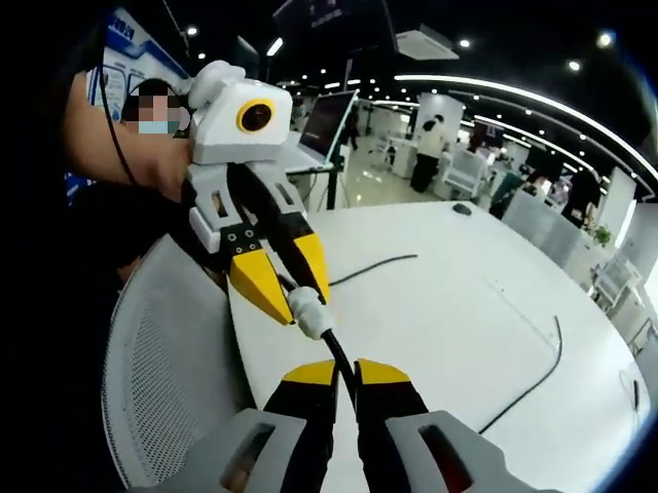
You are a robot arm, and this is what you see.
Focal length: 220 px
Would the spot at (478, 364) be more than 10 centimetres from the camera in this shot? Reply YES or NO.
YES.
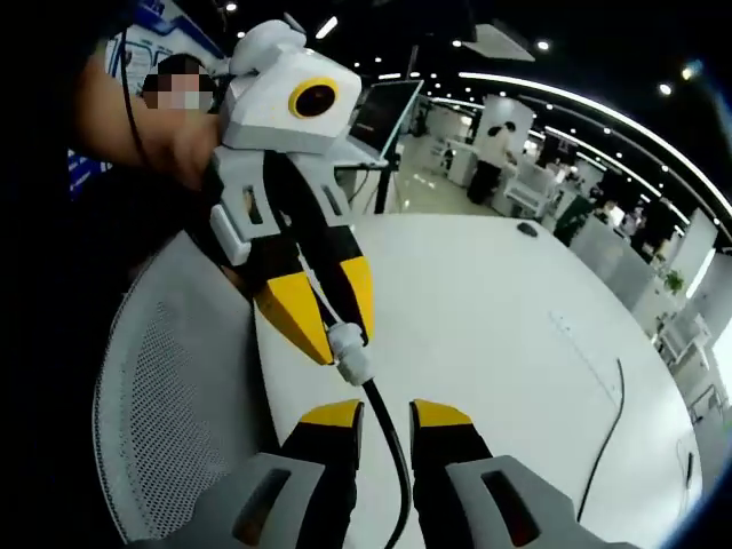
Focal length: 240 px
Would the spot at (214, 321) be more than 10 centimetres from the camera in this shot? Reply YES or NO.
YES.
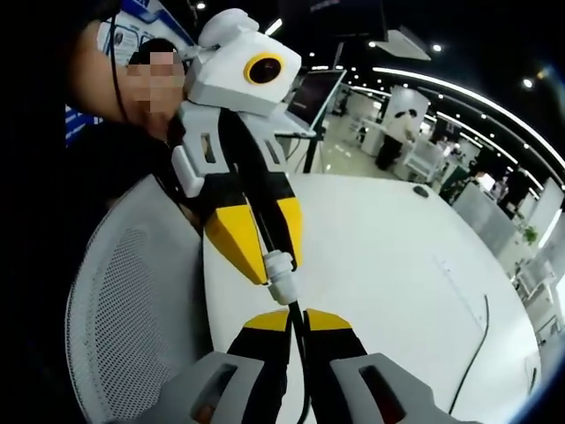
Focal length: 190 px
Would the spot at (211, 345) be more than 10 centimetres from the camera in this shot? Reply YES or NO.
YES.
